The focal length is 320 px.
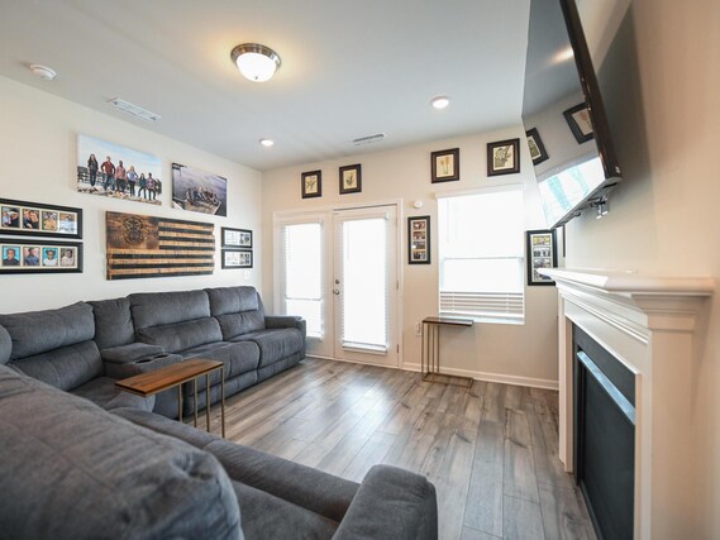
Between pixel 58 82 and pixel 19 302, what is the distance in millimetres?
1797

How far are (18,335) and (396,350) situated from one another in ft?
11.4

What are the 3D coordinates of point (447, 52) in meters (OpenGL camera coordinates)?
(0.60, 1.52, -2.27)

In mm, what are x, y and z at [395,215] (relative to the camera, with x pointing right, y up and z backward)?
(434, 693, -4103)

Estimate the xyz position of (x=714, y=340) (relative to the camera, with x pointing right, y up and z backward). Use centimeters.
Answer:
(78, -16, -75)

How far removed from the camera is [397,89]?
273 centimetres

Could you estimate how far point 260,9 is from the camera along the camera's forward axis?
6.01ft

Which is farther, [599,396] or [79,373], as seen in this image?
[79,373]

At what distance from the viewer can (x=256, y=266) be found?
4870 mm

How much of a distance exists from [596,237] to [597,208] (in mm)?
142

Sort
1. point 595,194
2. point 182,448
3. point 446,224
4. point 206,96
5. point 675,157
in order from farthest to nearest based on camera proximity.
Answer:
point 446,224
point 206,96
point 595,194
point 675,157
point 182,448

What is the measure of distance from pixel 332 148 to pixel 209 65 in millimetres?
1908

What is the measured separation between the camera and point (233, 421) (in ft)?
8.52

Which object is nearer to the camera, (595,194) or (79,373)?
(595,194)

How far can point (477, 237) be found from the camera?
3.85m

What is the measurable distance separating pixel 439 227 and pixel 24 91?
13.3 feet

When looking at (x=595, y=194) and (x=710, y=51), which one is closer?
(x=710, y=51)

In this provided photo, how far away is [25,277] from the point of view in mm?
2456

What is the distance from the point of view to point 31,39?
6.47ft

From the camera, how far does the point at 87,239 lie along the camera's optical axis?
286cm

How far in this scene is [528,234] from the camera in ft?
11.5

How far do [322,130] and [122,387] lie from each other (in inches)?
117

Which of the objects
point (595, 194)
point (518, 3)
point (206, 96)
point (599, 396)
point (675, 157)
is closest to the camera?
point (675, 157)
